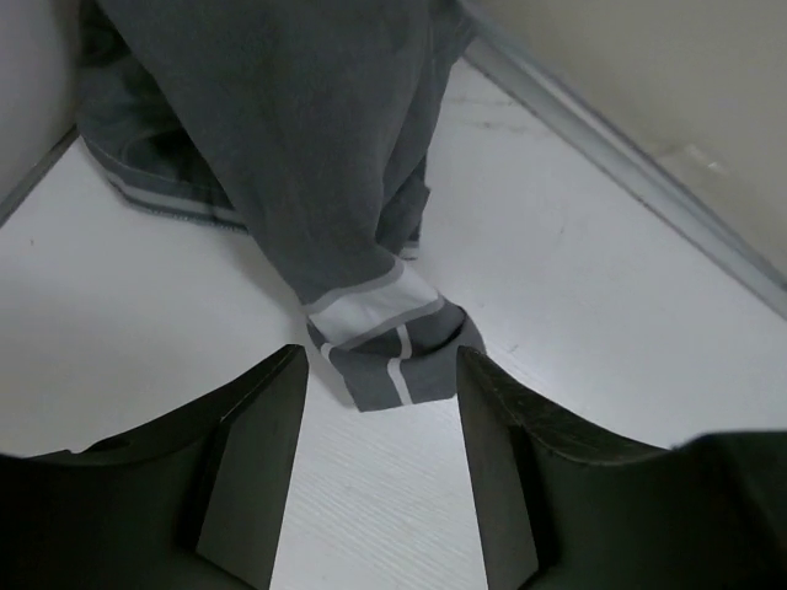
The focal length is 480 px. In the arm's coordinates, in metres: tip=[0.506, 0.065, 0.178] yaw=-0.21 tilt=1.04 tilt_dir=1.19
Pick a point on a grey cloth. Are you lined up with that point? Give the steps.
Grey cloth: pixel (274, 119)
Spot straight below the gripper: (324, 358)
Gap right in the image ~ -0.032 m
Gap up in the image ~ 0.103 m
Image right, in the arm's axes = (cos(yaw), sin(yaw)) = (cos(-0.21), sin(-0.21)) = (0.978, -0.208)
Image up, in the arm's axes = (-sin(yaw), cos(yaw)) = (0.208, 0.978)
Move = gap right * image right + gap up * image up = -0.032 * (0.978, -0.208) + 0.103 * (0.208, 0.978) = (-0.010, 0.107) m
Goal = tip + move = (0.506, 0.065) + (-0.010, 0.107) = (0.496, 0.172) m
Distance to move = sqrt((-0.010)**2 + 0.107**2) = 0.107 m
Lined up (within 0.02 m)? 0.107 >= 0.02, so no
